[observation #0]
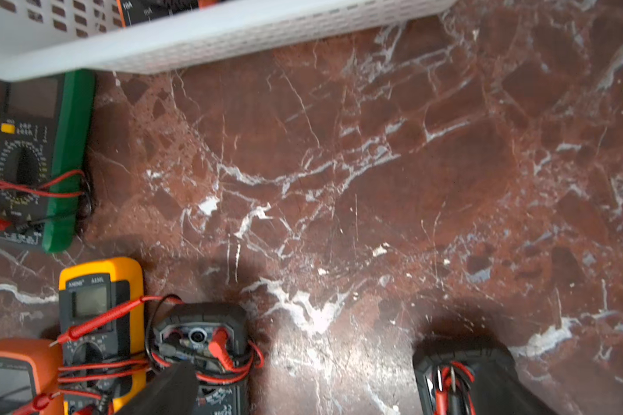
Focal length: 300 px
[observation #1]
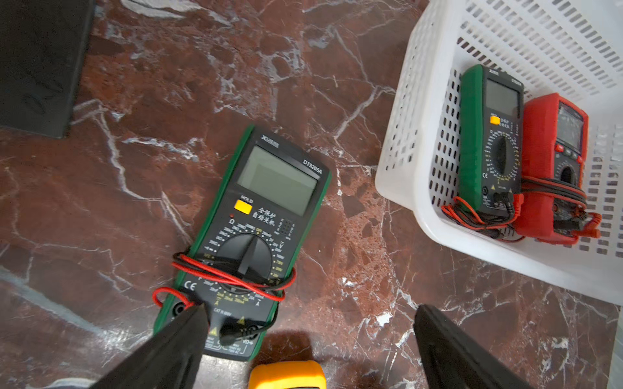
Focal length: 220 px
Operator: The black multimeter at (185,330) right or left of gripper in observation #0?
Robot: left
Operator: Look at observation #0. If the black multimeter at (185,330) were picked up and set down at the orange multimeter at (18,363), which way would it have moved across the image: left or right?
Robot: left
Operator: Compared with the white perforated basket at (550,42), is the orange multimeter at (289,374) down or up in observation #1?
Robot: down
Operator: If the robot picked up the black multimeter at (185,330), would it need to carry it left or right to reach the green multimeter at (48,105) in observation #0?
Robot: left
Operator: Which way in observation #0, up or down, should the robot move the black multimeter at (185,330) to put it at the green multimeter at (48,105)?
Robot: up
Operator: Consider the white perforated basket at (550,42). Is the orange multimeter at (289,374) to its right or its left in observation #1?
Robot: left
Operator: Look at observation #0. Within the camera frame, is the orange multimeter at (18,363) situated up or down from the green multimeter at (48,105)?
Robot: down
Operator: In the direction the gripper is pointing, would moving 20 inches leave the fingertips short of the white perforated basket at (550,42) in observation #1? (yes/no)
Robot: No.
